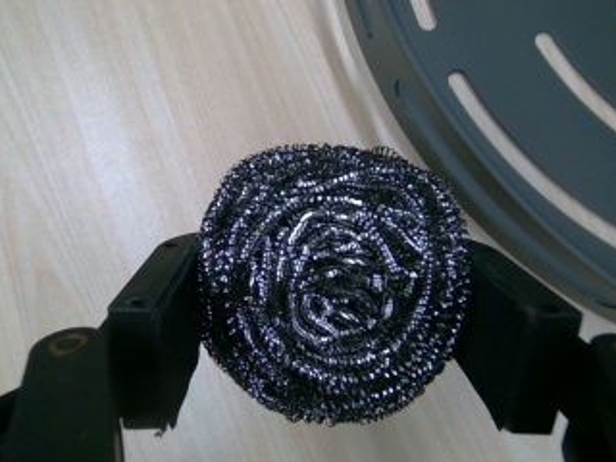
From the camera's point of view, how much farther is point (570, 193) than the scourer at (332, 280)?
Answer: around 4.0 inches
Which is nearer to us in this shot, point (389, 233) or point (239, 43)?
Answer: point (389, 233)
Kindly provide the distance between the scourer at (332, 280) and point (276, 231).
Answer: around 0.5 inches
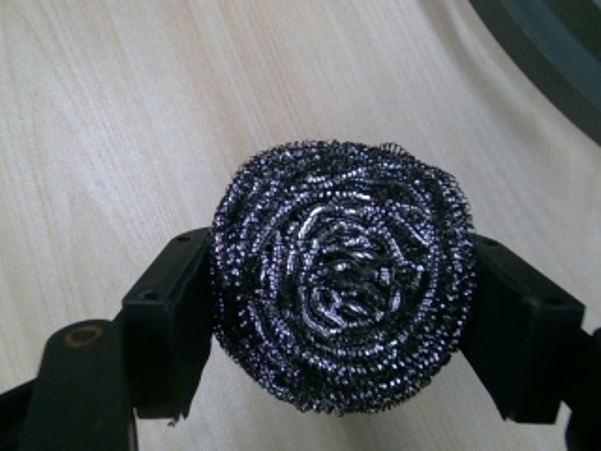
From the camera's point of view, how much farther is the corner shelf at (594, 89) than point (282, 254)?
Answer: around 2.2 inches
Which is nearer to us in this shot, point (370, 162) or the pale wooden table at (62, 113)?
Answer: point (370, 162)
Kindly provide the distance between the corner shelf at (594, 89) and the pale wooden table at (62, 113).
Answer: around 7.4 inches
